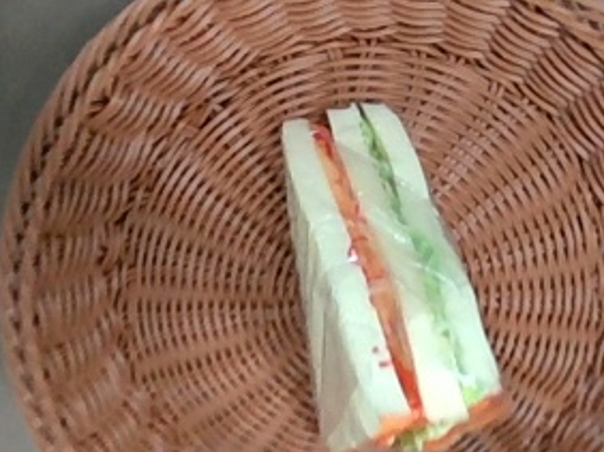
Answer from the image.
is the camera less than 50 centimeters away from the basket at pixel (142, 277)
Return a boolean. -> true
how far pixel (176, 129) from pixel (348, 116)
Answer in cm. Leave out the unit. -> 7.5
